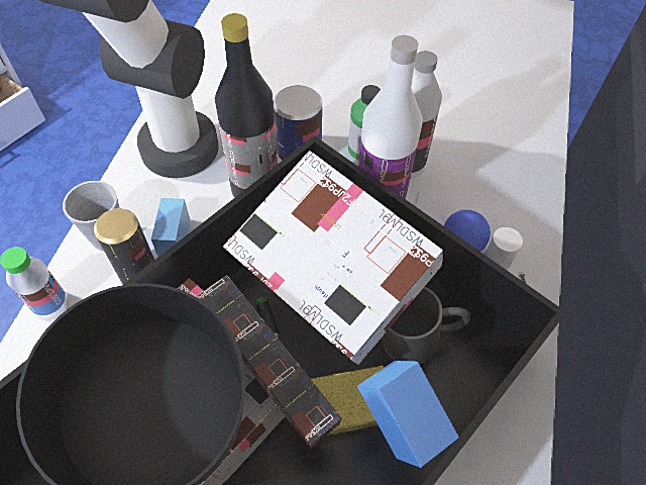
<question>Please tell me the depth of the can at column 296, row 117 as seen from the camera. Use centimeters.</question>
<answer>About 85.6cm.</answer>
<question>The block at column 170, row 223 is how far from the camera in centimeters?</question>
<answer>About 81.9cm.</answer>
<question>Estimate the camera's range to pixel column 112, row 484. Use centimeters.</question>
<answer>About 59.8cm.</answer>
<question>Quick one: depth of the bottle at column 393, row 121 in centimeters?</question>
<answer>About 71.7cm.</answer>
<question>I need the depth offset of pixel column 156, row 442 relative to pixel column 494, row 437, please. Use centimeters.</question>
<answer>About -9.8cm.</answer>
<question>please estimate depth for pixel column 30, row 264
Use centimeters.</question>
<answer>About 71.5cm.</answer>
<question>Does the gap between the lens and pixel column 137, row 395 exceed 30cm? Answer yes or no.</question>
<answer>Yes.</answer>
